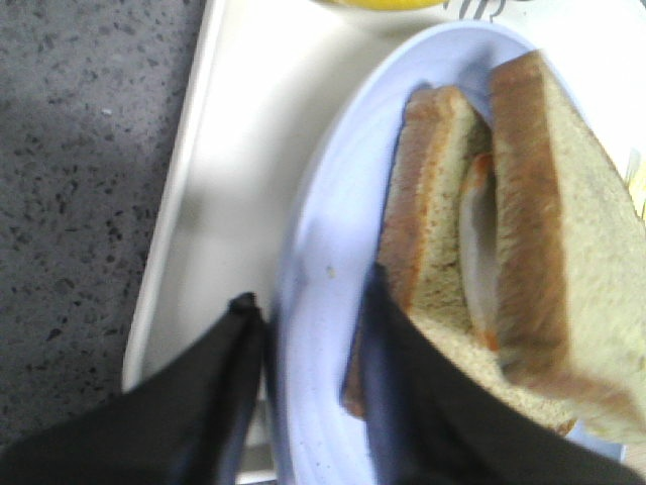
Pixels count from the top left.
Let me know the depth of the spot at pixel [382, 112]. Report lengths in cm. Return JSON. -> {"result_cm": 17.7}
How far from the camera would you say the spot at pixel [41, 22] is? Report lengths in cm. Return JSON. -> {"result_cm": 12.5}
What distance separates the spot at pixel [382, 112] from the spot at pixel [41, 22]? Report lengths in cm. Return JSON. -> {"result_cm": 10.6}
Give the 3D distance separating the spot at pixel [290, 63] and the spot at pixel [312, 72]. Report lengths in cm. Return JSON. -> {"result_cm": 1.0}
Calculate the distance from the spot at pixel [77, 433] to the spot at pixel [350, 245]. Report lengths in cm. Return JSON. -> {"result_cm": 11.2}
